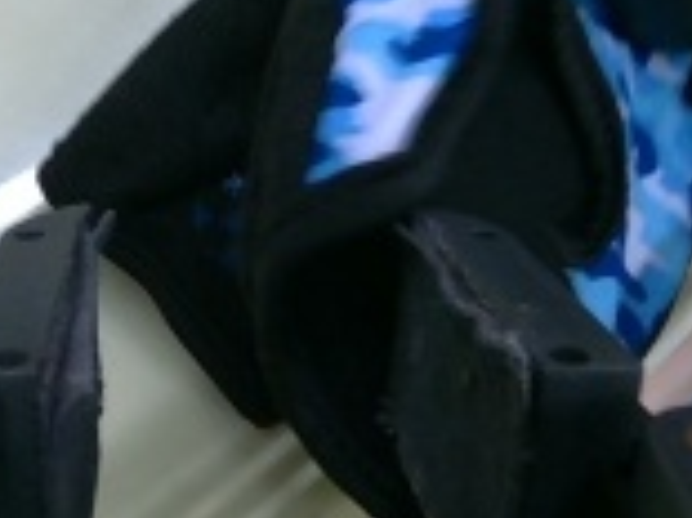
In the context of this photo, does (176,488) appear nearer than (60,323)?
No

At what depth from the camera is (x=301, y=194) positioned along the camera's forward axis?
12.5 centimetres

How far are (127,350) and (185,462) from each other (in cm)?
2.4

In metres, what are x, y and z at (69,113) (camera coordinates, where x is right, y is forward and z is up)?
(-0.057, 0.193, 0.030)

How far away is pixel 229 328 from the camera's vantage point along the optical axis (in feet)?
0.566

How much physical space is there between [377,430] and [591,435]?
0.061m

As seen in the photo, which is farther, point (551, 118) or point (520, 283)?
point (551, 118)

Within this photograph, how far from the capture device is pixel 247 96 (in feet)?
0.507

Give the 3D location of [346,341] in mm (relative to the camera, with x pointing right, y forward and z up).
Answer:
(-1, 135, -11)

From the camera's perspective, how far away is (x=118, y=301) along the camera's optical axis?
184mm

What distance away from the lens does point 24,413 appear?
0.071 metres

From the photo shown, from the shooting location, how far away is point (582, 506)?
0.081 metres

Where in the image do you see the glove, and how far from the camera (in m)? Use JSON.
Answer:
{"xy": [457, 60], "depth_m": 0.131}

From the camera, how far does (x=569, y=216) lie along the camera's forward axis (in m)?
0.150

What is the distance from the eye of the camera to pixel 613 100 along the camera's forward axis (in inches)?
5.96

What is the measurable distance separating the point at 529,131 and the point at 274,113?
37 mm

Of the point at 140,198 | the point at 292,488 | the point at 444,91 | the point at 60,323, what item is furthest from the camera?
the point at 292,488

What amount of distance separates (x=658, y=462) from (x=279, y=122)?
0.074 m
